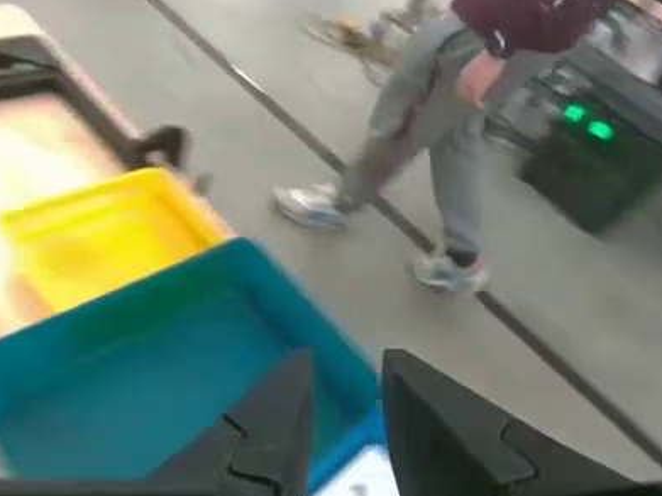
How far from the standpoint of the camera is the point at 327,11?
129.20 inches

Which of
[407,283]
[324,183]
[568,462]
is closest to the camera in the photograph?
[568,462]

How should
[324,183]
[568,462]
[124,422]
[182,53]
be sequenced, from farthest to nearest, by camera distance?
1. [182,53]
2. [324,183]
3. [124,422]
4. [568,462]

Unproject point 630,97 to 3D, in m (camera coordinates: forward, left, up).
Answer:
(2.455, -1.274, 0.640)

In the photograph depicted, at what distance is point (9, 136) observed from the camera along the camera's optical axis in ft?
1.772

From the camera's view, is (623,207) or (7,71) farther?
(623,207)

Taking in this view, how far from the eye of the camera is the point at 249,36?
2.765 meters

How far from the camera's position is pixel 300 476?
0.074 metres

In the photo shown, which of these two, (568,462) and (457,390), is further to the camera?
(457,390)

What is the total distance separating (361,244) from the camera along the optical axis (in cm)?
202.8

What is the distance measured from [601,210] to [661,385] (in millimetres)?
860

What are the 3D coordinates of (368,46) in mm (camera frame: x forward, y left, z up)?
(3198, -205, 1139)

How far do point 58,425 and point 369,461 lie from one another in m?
0.230

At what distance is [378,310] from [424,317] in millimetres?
172

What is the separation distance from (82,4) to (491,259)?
2.068 metres

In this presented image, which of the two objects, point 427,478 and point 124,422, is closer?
point 427,478

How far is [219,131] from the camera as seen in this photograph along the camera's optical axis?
2184 millimetres

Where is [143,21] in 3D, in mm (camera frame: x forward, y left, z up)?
(2506, 860, 1033)

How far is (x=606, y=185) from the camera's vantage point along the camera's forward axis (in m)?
2.562

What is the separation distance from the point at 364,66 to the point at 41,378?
287.3 centimetres

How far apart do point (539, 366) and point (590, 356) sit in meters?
0.240

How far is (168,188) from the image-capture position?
0.506 metres

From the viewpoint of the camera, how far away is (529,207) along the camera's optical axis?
2.605 meters
